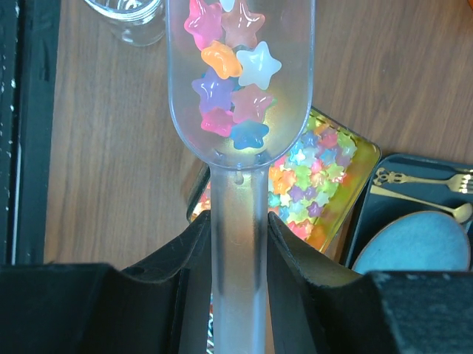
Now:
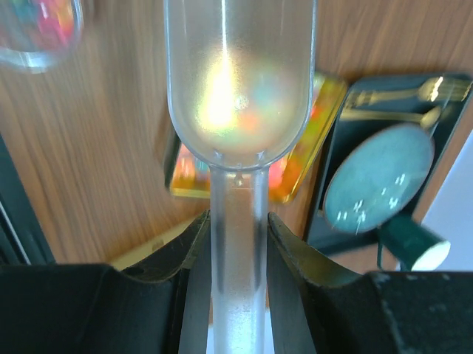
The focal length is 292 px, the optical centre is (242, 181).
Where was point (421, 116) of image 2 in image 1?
[453, 209]
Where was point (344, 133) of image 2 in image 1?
[374, 211]
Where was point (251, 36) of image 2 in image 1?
out of view
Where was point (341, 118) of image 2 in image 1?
[372, 190]
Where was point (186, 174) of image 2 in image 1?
hidden
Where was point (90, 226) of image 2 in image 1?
[94, 254]
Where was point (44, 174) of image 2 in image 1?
[72, 184]
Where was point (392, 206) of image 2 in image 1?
hidden
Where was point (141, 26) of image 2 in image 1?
hidden
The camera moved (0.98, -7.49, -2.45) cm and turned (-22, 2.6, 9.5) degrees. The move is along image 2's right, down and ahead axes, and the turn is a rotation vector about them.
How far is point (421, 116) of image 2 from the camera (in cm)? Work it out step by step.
Match in image 1: (453, 209)
Lens distortion: small
With the camera's turn undone = (453, 209) rotated by (22, -2.6, -9.5) degrees = (438, 60)
Disparity in y = 60 − 116 = -56 px
Pixels from centre = 60 − 181 = -121 px
Depth = (focal length × move down − pixels from centre × move ahead) / disparity = (292 × (-7.49) − (-121) × (-2.45)) / (-56) = (-2187.08 − 296.45) / (-56) = -2483.53 / (-56) = 44.3 cm
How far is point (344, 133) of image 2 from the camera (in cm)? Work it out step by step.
Match in image 1: (374, 211)
Lens distortion: small
With the camera's turn undone = (374, 211) rotated by (22, -2.6, -9.5) degrees = (358, 75)
Disparity in y = 75 − 133 = -58 px
Pixels from centre = 75 − 181 = -106 px
Depth = (focal length × move down − pixels from centre × move ahead) / disparity = (292 × (-7.49) − (-106) × (-2.45)) / (-58) = (-2187.08 − 259.7) / (-58) = -2446.78 / (-58) = 42.2 cm
